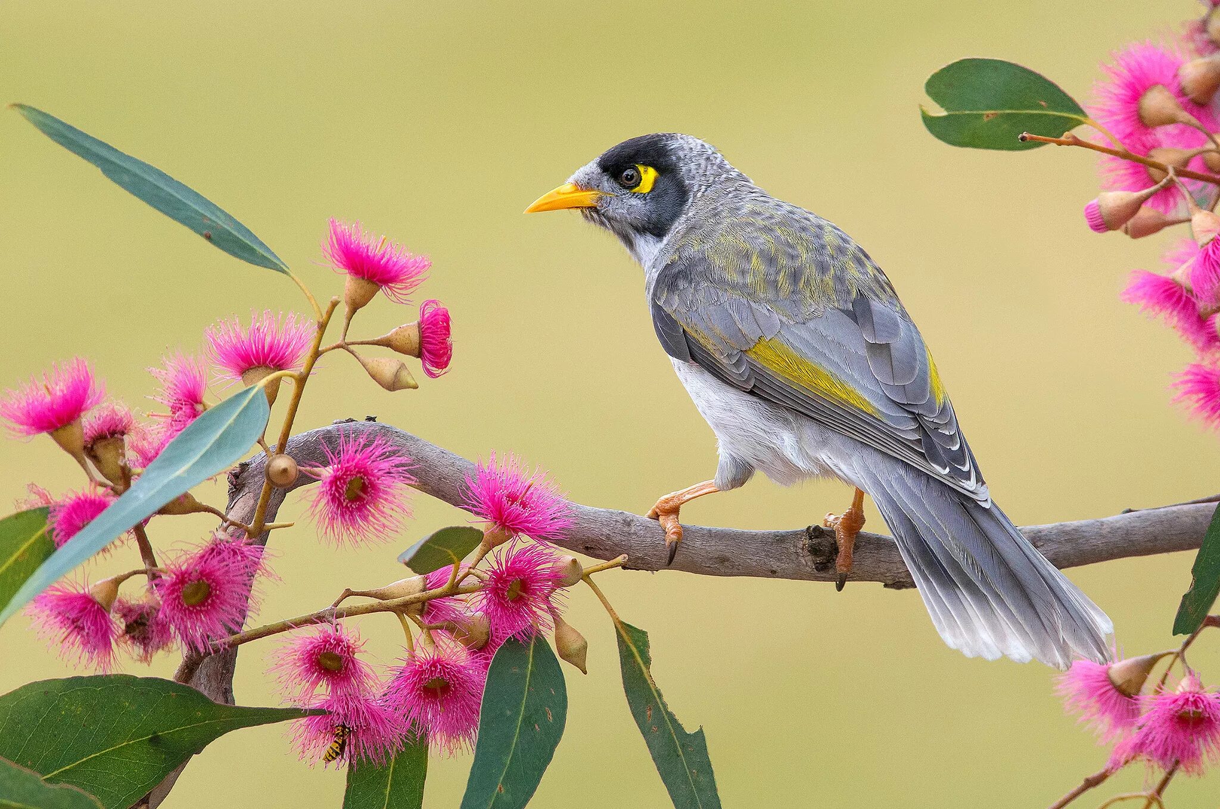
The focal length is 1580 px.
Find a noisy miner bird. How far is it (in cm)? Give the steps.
Location: (825, 387)
Endpoints: (610, 149), (1064, 665)
Size in the image = sqrt((1064 - 610)**2 + (665 - 149)**2) = 687 px
True size ~ 23.5 cm
Distance = focal length * true size / size in the image = 1580 * 23.5 / 687 = 54.0 cm
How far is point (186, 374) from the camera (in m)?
0.371
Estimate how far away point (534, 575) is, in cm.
36.9
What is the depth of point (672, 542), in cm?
44.2
